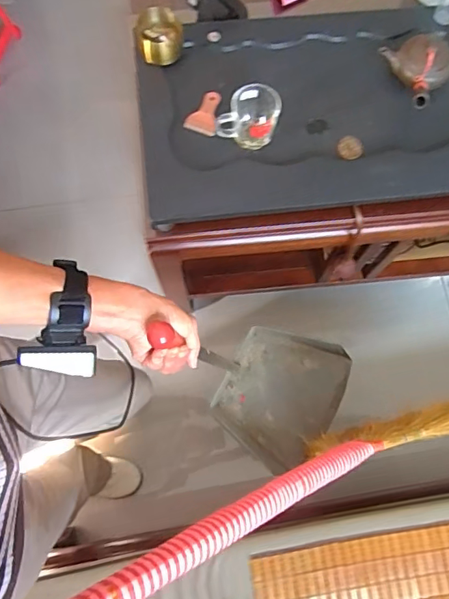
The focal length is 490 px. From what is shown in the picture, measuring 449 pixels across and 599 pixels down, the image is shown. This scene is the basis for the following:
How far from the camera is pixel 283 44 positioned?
0.833m

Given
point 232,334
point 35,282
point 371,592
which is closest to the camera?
point 35,282

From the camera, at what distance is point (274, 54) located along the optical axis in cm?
83.4

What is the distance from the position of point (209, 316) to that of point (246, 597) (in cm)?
68.5

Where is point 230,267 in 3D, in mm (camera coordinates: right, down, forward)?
(15, -73, 1118)

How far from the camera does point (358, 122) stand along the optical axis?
2.629ft

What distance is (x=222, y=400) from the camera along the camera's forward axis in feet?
3.500

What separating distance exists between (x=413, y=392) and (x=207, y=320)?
59.8cm

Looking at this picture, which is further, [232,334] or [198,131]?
[232,334]

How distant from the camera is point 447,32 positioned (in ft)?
2.860

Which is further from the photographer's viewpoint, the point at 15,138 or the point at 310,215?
the point at 15,138

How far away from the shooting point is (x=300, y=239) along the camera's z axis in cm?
85.8

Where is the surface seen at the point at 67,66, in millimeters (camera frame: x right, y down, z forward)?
(-497, -739, 1554)

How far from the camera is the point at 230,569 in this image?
763 mm

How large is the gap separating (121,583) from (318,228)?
599mm

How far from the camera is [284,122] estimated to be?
0.801 m

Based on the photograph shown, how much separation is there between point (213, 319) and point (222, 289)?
15.5 cm

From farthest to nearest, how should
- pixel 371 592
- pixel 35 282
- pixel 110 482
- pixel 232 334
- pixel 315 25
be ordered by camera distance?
pixel 232 334
pixel 110 482
pixel 315 25
pixel 371 592
pixel 35 282

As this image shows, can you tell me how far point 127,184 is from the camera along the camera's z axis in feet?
4.491

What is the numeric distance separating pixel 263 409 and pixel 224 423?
88 mm

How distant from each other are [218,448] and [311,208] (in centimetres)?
175.6

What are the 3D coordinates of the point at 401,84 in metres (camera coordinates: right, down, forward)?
(0.300, -0.363, 0.815)
